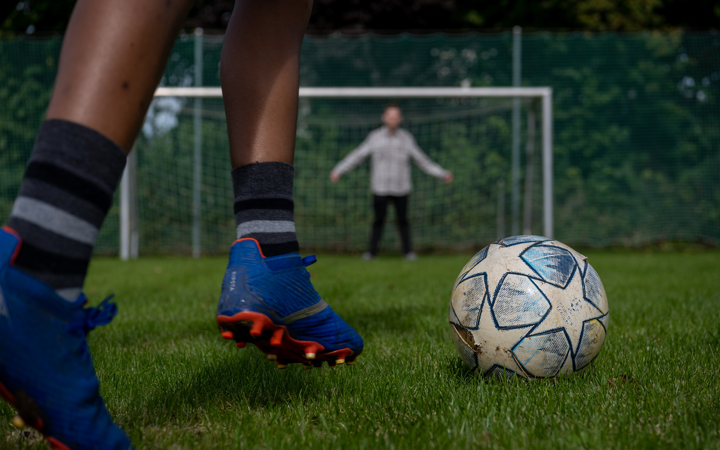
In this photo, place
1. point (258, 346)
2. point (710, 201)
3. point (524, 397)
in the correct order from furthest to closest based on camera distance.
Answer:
point (710, 201), point (524, 397), point (258, 346)

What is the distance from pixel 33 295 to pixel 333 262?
6012 millimetres

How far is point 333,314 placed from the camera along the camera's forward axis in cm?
136

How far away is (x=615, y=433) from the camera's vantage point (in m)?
1.17

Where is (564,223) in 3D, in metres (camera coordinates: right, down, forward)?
(3.38, -0.03, 8.55)

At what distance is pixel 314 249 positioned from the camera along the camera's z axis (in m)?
8.80

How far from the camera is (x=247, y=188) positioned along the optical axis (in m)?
1.31

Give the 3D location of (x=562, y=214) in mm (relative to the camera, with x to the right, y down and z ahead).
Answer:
(3368, -172, 8609)

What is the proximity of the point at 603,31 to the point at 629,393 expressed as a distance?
41.9ft

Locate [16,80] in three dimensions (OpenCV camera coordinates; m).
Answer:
(-5.46, -2.29, 8.23)

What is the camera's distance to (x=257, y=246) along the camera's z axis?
4.07 ft

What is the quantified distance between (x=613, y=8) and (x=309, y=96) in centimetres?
928

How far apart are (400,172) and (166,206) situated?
3.89 m

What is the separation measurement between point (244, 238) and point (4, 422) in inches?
29.5

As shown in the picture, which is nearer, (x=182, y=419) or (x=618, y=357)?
(x=182, y=419)

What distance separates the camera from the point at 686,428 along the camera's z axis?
1.16 metres

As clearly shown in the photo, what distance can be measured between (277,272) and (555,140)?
8.53m

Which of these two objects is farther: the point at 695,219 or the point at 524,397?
the point at 695,219

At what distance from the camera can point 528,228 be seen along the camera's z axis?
7934 millimetres

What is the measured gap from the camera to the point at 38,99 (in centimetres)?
826

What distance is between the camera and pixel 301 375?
5.54 ft

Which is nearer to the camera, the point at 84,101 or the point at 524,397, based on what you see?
the point at 84,101

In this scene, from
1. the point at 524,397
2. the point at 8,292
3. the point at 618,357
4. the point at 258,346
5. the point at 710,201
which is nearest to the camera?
the point at 8,292
